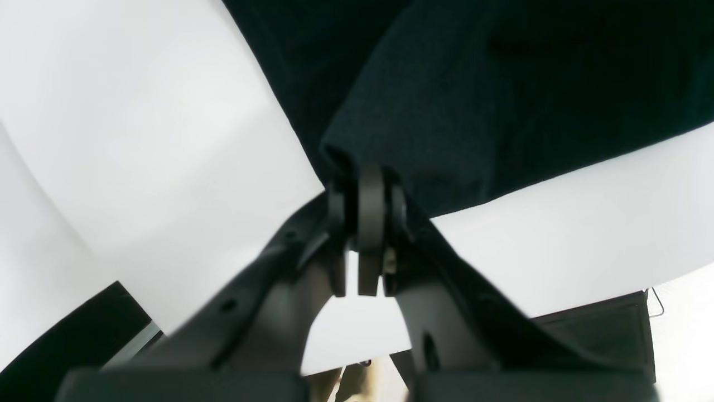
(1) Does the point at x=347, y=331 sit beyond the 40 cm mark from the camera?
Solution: no
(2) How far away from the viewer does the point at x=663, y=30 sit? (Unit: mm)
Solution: I'd say 141 mm.
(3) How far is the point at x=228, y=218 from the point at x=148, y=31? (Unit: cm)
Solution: roughly 14.4 cm
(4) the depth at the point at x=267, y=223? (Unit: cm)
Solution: I'd say 24.7 cm.
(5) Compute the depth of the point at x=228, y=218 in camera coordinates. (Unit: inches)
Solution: The depth is 10.0 in.
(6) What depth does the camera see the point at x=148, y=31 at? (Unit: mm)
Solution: Somewhere near 207 mm.
